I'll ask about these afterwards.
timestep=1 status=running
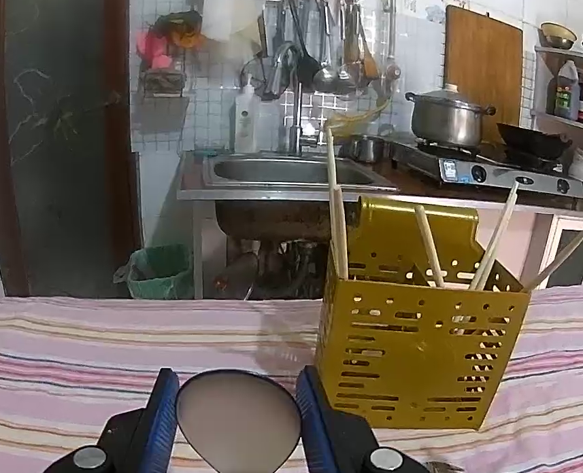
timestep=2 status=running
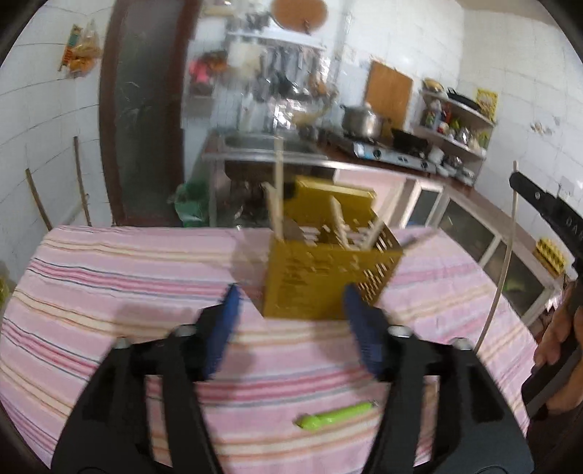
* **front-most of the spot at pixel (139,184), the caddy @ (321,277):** the caddy @ (321,277)
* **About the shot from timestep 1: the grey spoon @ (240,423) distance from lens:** 0.10 m
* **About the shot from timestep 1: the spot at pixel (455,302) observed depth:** 0.27 m
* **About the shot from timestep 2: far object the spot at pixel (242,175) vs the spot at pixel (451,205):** the spot at pixel (451,205)
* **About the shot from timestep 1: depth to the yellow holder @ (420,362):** 0.29 m
